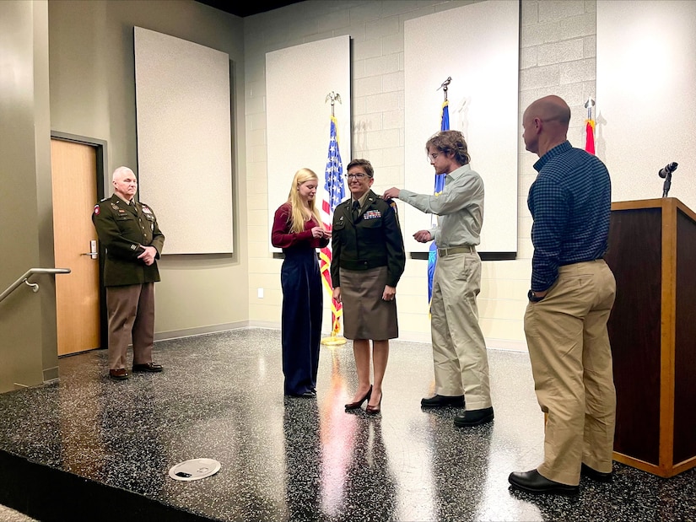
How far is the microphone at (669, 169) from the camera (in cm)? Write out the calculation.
Edges: (659, 176), (678, 163)
Physical span parallel to the image plane ~ 10.1 cm
Span in the image = sqrt((678 - 659)**2 + (176 - 163)**2) = 23 px
Focal length ~ 590 px
Depth = focal length * physical span / span in the image = 590 * 10.1 / 23 = 259.1 cm
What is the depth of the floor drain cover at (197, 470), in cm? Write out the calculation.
Edges: (168, 474), (221, 465)
Physical span parallel to the image plane ~ 23.3 cm
Span in the image = sqrt((221 - 168)**2 + (474 - 465)**2) = 54 px
Depth = focal length * physical span / span in the image = 590 * 23.3 / 54 = 254.6 cm
